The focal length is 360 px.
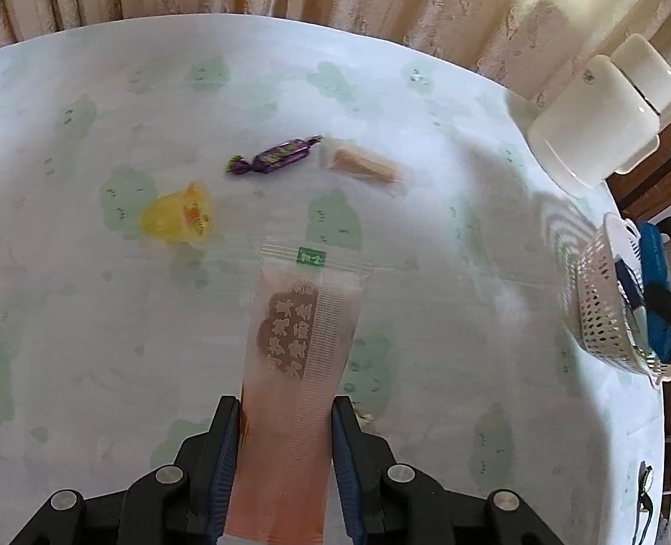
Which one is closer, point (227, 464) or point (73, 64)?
point (227, 464)

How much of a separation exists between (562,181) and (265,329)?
17.75 inches

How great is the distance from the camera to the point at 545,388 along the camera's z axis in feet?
0.87

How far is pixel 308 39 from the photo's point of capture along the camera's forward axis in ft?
1.10

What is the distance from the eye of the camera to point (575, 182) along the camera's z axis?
383 mm

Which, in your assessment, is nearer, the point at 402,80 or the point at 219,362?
the point at 219,362

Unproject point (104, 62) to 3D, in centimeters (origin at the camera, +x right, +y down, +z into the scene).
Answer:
(-23.4, -24.0, 27.7)

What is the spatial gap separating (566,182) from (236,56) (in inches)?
16.55

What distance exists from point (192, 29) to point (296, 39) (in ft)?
0.37

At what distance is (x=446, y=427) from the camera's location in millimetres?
225

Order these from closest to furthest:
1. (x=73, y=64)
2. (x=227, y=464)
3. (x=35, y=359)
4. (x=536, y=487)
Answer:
1. (x=227, y=464)
2. (x=35, y=359)
3. (x=536, y=487)
4. (x=73, y=64)

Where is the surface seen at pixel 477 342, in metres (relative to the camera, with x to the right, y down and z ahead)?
(0.111, 0.051, 0.259)

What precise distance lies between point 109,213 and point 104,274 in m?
0.05

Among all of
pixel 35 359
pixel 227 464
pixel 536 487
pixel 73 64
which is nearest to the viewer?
pixel 227 464

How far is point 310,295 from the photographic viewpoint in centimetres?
11.7

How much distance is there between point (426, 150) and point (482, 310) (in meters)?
0.16

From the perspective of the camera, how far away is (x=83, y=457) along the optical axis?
0.492 ft

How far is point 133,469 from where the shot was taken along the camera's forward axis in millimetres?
158

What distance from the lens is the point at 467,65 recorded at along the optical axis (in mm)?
826

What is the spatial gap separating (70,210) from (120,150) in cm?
6.6

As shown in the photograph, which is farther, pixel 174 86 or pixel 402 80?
pixel 402 80

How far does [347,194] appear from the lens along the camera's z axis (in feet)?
0.92

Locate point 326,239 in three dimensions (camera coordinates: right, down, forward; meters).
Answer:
(-0.006, -0.024, 0.256)
